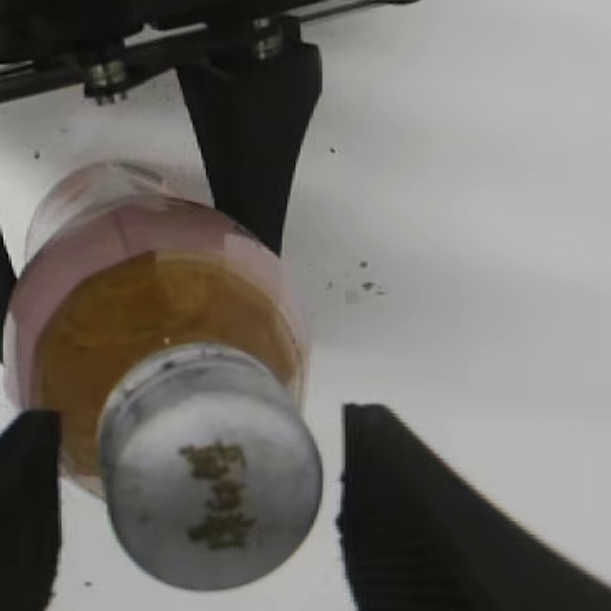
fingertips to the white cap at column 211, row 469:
1.3 cm.
